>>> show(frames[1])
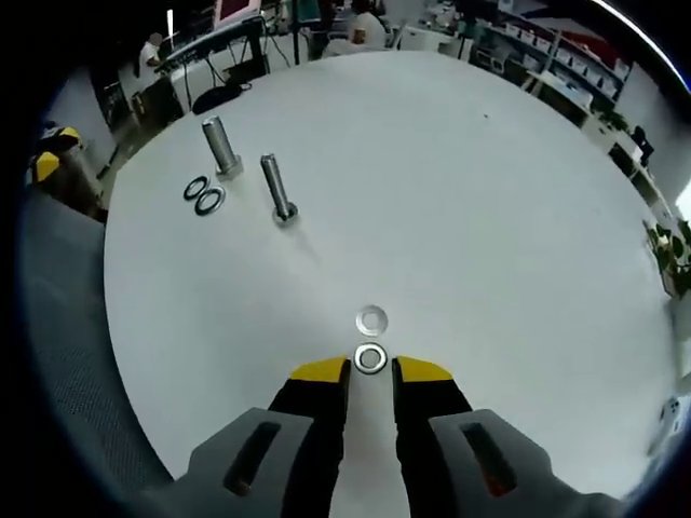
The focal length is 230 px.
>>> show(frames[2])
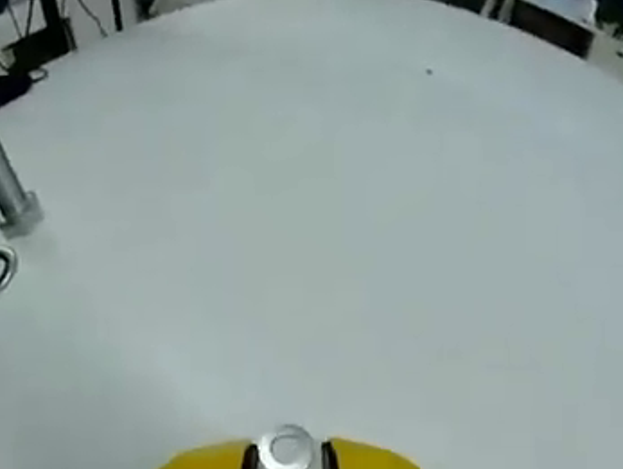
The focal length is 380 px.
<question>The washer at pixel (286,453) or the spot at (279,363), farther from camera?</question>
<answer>spot at (279,363)</answer>
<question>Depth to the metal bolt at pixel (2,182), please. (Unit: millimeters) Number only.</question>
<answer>162</answer>
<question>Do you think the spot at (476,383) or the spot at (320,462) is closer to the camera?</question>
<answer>spot at (320,462)</answer>
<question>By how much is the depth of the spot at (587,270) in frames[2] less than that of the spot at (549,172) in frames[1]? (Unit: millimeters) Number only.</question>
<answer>49</answer>
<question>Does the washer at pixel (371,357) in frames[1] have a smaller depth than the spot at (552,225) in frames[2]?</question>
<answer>Yep.</answer>
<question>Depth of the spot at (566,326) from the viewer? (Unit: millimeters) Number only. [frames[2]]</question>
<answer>161</answer>
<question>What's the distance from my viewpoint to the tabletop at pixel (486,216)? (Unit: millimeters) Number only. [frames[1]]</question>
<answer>184</answer>
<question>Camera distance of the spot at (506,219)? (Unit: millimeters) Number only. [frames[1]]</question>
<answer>184</answer>
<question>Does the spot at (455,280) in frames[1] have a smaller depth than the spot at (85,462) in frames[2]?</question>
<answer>Nope.</answer>
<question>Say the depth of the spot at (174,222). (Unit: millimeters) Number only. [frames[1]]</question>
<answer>174</answer>
